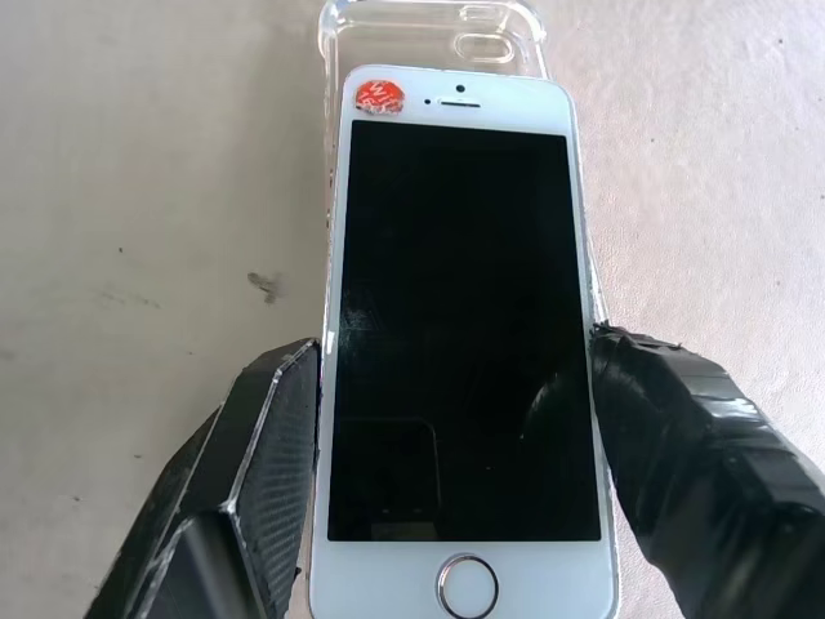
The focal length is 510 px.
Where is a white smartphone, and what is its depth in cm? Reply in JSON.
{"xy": [462, 502], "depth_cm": 9.0}
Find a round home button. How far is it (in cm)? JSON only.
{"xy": [468, 583], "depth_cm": 8.6}
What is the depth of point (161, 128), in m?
0.121
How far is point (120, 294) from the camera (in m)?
0.109
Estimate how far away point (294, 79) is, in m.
0.129
